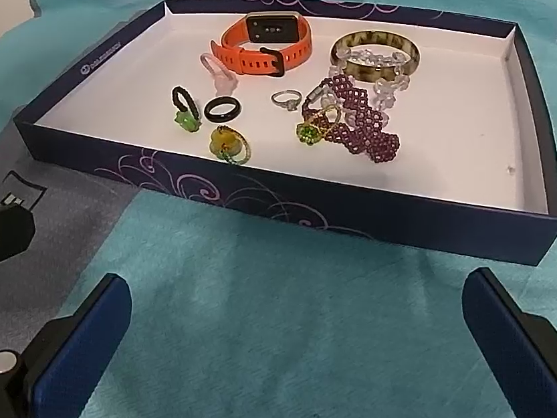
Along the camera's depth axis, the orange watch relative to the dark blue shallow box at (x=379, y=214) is farther.
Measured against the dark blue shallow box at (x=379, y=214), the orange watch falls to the left in the image.
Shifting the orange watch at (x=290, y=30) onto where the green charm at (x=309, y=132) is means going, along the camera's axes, 0.011m to the right, 0.083m down and 0.077m back.
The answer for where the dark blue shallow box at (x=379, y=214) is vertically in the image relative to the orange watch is down.
